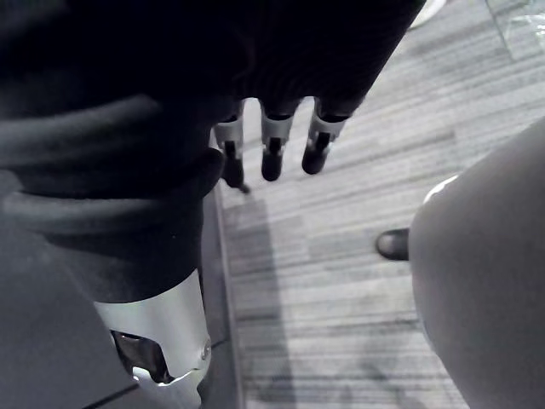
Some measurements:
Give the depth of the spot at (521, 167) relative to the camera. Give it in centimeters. 13.9
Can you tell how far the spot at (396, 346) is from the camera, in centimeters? 50.2
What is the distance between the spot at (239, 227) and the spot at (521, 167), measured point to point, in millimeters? 577
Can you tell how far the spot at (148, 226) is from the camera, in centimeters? 5.4
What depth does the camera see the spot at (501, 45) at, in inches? 20.0
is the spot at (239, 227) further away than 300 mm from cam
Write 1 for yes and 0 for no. 1
